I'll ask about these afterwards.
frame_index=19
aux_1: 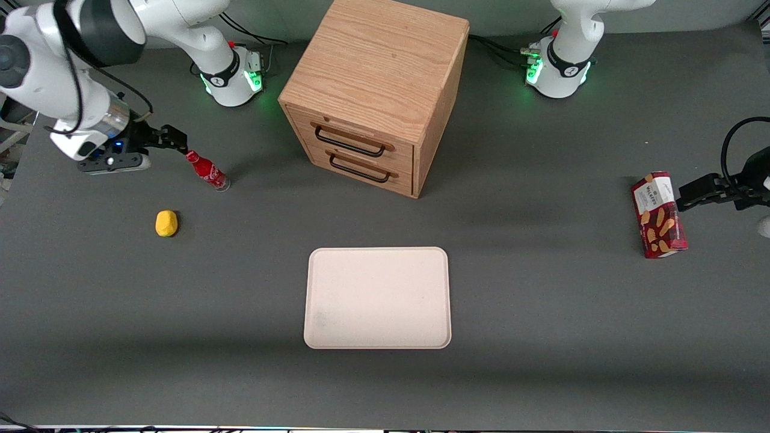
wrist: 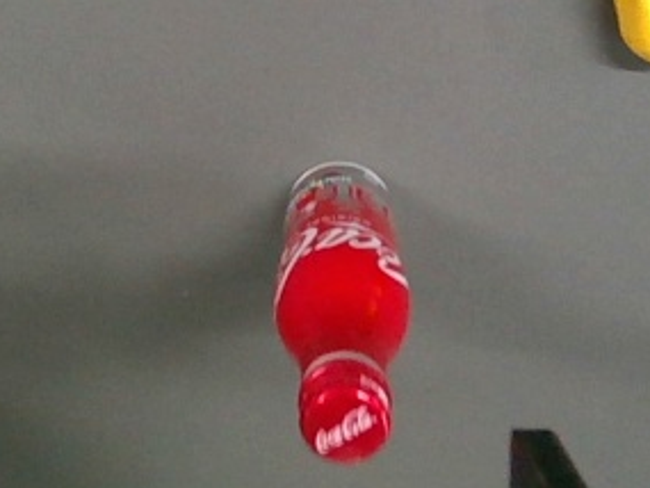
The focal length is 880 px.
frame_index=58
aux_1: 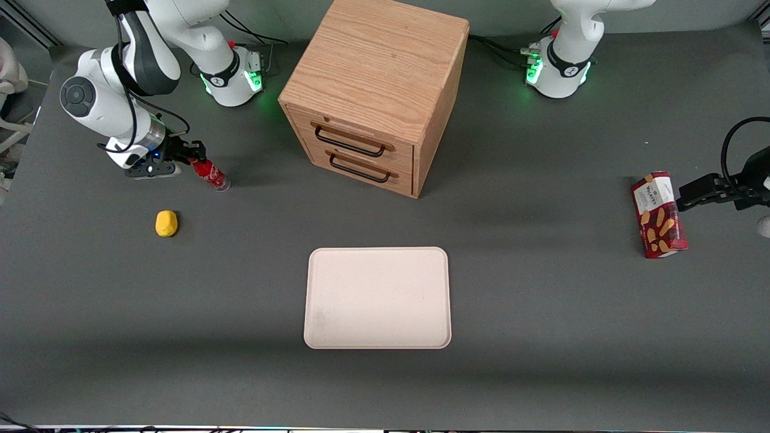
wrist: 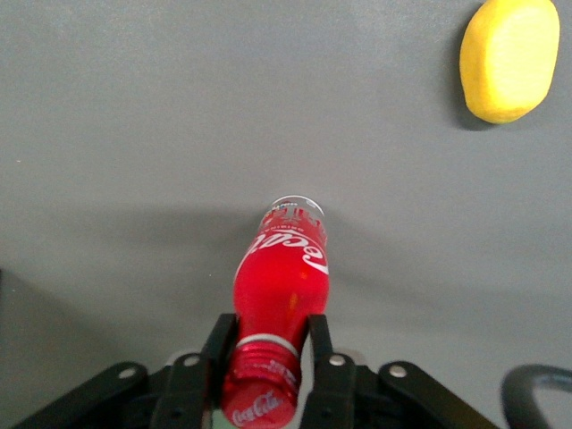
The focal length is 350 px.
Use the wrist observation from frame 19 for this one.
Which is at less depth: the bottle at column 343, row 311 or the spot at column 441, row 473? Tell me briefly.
Looks like the bottle at column 343, row 311.

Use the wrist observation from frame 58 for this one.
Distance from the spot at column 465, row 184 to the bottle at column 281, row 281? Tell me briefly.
Around 201 mm, point to point.

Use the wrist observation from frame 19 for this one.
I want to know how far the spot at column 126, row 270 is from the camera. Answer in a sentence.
I'd say 450 mm.

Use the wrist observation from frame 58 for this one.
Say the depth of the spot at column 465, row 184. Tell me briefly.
277 mm.

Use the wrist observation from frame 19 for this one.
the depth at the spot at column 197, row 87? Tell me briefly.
Roughly 416 mm.

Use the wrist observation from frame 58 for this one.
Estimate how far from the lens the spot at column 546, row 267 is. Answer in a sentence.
I'd estimate 295 mm.

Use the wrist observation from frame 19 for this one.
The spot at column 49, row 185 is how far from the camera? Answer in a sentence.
I'd estimate 432 mm.

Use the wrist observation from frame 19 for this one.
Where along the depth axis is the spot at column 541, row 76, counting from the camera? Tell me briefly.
Roughly 420 mm from the viewpoint.

